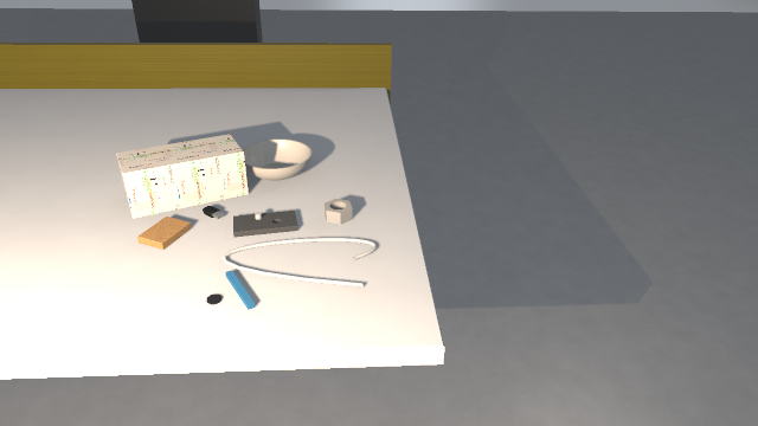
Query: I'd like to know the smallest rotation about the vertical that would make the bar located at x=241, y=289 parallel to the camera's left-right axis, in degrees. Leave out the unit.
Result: 58
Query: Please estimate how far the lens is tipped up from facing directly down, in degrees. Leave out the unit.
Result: 59
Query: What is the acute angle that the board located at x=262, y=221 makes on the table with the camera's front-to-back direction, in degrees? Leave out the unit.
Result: 77
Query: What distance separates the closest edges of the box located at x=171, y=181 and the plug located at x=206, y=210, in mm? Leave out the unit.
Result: 23
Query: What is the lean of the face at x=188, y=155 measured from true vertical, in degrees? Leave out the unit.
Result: 89
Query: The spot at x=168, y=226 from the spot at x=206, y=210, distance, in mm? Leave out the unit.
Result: 65
